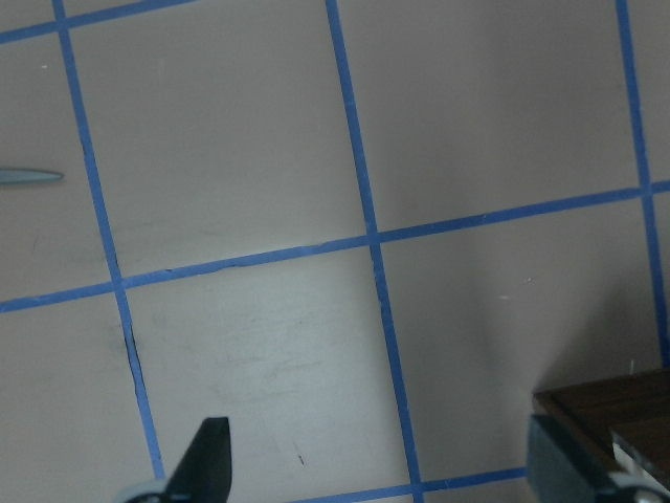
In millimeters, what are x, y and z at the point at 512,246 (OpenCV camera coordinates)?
(154, -3, 432)

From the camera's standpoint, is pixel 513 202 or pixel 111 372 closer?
pixel 513 202

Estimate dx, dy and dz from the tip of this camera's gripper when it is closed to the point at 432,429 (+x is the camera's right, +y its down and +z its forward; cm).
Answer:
(7.5, 10.7, 28.9)

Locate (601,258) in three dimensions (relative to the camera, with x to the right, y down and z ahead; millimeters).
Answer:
(233, 7, 430)

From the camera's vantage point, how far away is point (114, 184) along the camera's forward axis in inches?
17.48

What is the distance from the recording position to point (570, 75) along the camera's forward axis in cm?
41.8

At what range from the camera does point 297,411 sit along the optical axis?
455 mm

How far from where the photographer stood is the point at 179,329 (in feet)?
1.486

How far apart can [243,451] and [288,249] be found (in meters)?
0.197

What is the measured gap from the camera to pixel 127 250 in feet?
1.472

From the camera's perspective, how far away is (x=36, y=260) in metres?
0.454

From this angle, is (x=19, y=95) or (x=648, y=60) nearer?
(x=648, y=60)

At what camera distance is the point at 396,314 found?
1.451 ft

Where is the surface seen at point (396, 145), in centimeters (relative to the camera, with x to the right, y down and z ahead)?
(5.0, -9.3, 42.9)

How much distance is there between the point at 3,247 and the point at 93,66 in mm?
190

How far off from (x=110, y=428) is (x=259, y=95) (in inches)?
13.54

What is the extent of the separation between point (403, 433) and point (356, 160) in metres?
0.255

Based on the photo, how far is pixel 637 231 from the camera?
0.426 m

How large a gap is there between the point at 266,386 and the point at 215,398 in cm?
5.1

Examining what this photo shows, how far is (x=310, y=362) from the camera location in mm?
450

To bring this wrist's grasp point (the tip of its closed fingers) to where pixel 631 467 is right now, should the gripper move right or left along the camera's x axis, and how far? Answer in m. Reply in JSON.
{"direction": "right", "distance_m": 0.167}

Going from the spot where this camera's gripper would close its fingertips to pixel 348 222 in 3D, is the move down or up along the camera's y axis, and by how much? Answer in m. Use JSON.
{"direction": "up", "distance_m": 0.084}

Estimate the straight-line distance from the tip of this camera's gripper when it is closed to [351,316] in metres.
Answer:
0.284

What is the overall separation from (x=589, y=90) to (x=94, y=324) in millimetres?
495
